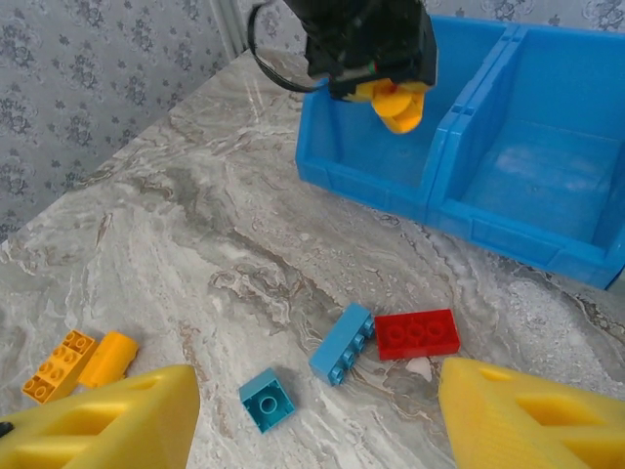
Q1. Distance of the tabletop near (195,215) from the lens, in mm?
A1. 467

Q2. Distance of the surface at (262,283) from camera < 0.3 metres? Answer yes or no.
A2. No.

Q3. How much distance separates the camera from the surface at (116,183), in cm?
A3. 53

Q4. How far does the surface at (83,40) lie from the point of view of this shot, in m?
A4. 0.54

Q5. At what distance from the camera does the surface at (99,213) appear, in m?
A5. 0.50

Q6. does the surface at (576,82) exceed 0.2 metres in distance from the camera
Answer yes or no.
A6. Yes.

